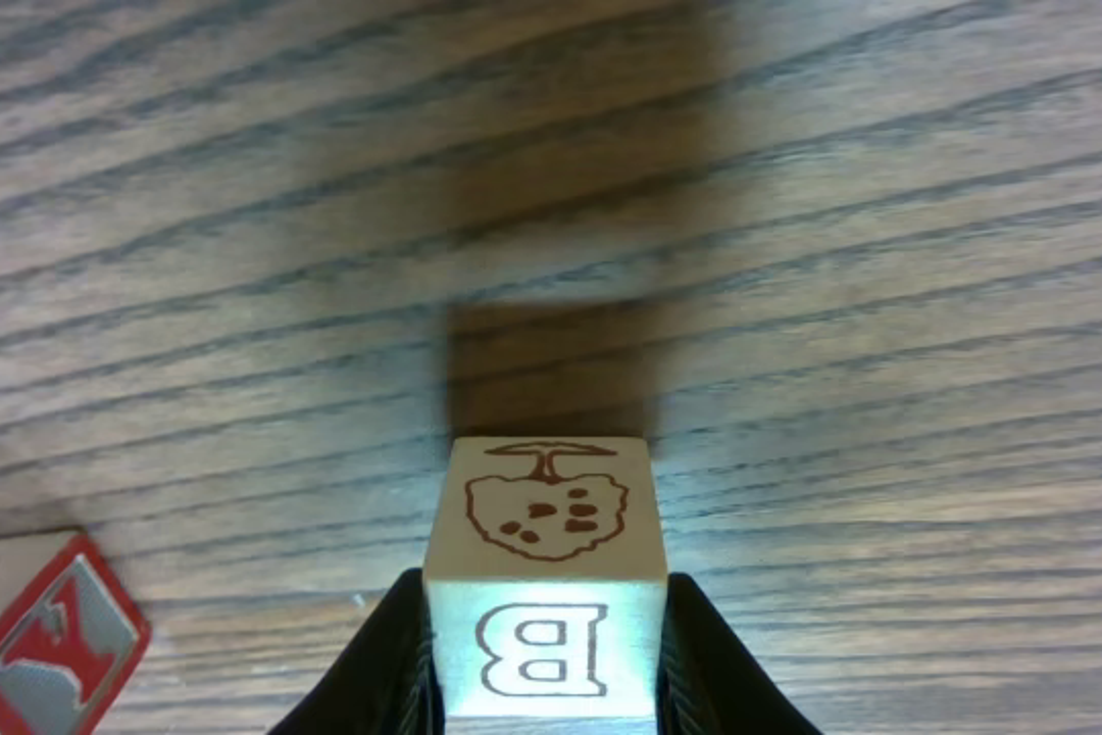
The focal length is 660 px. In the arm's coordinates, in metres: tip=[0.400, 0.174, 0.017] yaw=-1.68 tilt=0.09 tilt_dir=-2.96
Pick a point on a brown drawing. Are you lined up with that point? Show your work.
Brown drawing: at (543, 513)
Spot straight below the gripper: (570, 608)
Offset right in the image ≈ -0.004 m
Offset up in the image ≈ 0.016 m
Image right, in the arm's axes = (cos(yaw), sin(yaw)) = (cos(-1.68), sin(-1.68)) = (-0.109, -0.994)
Image up, in the arm's axes = (-sin(yaw), cos(yaw)) = (0.994, -0.109)
Move = offset right × image right + offset up × image up = -0.004 × (-0.109, -0.994) + 0.016 × (0.994, -0.109) = (0.016, 0.002) m
Target = tip + move = (0.400, 0.174) + (0.016, 0.002) = (0.416, 0.176) m
Length of the move = √(0.016² + 0.002²) = 0.016 m
Lined up (within 0.02 m)? 0.016 < 0.02, so yes
